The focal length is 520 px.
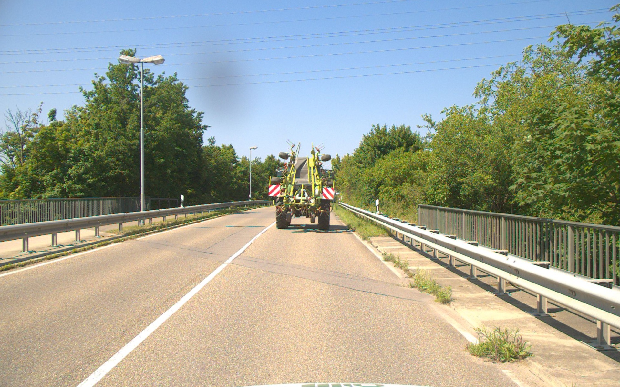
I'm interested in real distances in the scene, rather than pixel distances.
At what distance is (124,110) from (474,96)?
22.3 m

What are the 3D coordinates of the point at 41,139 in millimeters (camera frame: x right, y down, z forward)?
(-13937, -2451, 26514)

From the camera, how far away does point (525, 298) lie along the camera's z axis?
7220mm

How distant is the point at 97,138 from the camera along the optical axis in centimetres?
3261

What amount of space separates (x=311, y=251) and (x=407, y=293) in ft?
19.2

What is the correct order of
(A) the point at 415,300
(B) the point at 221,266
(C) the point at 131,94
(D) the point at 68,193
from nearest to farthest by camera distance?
1. (A) the point at 415,300
2. (B) the point at 221,266
3. (D) the point at 68,193
4. (C) the point at 131,94

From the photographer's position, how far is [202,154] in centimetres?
5382

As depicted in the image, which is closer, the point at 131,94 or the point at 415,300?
the point at 415,300

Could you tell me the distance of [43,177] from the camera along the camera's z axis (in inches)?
1042

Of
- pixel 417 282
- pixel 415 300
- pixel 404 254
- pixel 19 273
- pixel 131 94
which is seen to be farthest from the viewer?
pixel 131 94

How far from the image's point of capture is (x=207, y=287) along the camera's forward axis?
27.2ft

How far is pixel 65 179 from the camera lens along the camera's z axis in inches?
1073

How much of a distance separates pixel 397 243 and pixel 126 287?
8.65 meters

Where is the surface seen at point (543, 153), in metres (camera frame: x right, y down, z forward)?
(3.62, -0.55, 8.24)

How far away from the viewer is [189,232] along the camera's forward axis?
19.6m

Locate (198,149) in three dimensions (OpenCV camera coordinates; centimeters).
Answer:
(-1138, -381, 5095)

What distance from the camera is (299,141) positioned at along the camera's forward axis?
68.1 feet

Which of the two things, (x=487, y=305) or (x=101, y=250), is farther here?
(x=101, y=250)

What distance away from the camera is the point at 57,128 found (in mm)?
30820

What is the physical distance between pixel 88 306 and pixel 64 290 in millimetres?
1284

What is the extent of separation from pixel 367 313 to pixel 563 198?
4513mm

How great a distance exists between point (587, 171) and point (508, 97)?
10.9 m

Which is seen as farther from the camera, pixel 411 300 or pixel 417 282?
pixel 417 282
